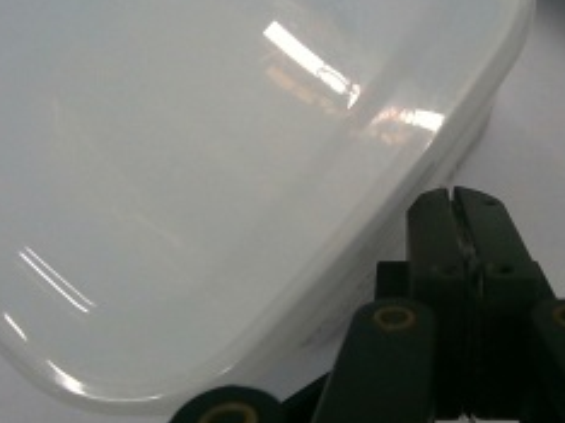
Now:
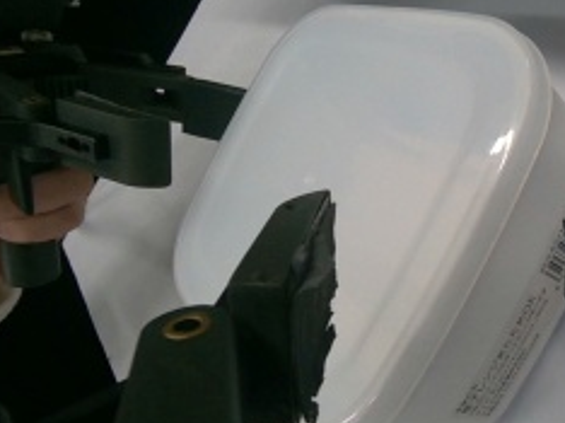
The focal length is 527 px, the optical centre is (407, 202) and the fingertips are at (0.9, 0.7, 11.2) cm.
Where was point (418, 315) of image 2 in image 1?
[305, 268]
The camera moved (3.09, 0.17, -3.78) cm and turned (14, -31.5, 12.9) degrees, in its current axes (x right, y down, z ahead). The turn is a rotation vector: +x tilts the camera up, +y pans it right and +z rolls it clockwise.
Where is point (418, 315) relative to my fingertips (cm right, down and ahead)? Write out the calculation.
Same point in image 1: (305, 268)
Lens distortion: small
With the camera's turn undone = (305, 268) rotated by (-14, 31.5, -12.9) degrees = (644, 405)
Shift in x = 644 - 418 = 226 px
Pixels from centre = 644 - 407 = 237 px
Depth = (focal length * move right - pixels from centre * move ahead) / shift = (527 * 3.09 - 237 * (-3.78)) / 226 = (1628.43 - (-895.86)) / 226 = 2524.29 / 226 = 11.2 cm
Right of the camera = (x - centre x) * depth / focal length = (418 - 407) * 11.2 / 527 = 0.2 cm
Down from the camera = (y - centre y) * depth / focal length = (315 - 202) * 11.2 / 527 = 2.4 cm
From the fingertips = (right, down, depth) - fingertips = (0.2, 2.4, 11.2) - (0.9, 0.7, 11.2) = (-0.7, 1.7, 0.0) cm
Would closing now pinch that exact spot? maybe
